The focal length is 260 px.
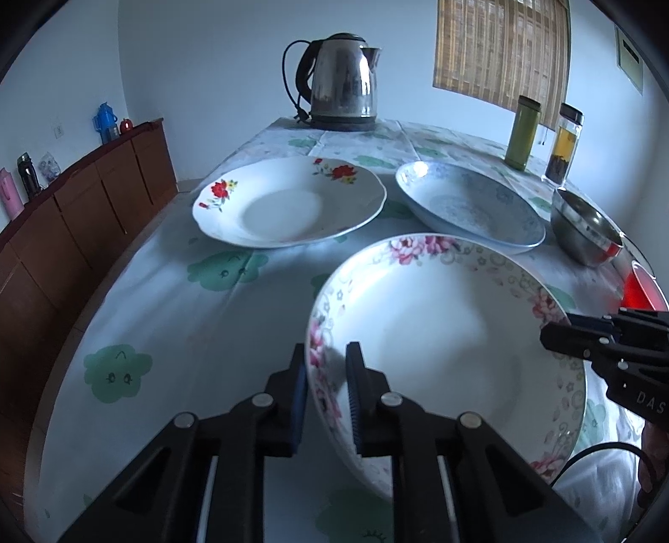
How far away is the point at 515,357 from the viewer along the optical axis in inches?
5.20

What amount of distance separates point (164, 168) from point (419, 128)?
2.17 metres

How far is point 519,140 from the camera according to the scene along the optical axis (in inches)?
16.91

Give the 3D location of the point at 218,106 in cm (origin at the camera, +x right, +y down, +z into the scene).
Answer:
(-88.2, -129.9, 155.6)

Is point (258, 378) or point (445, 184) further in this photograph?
point (445, 184)

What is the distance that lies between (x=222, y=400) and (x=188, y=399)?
0.02 m

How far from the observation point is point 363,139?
0.46 metres

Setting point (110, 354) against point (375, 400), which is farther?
point (110, 354)

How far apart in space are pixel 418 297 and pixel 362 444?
115 mm

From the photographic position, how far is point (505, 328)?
5.75 inches

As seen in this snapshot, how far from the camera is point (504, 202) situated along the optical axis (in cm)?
26.9

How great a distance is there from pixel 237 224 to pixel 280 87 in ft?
5.89

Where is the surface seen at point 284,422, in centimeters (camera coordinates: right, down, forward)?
(-1.5, 4.6, 6.8)

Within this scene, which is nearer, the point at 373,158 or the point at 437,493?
the point at 437,493

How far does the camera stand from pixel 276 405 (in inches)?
2.85

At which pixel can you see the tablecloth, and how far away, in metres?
(201, 318), 0.155 metres

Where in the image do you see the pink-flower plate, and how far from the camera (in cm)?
(442,356), 13.8 cm

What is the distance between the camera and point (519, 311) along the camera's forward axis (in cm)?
14.7

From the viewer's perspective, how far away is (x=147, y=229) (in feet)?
5.42
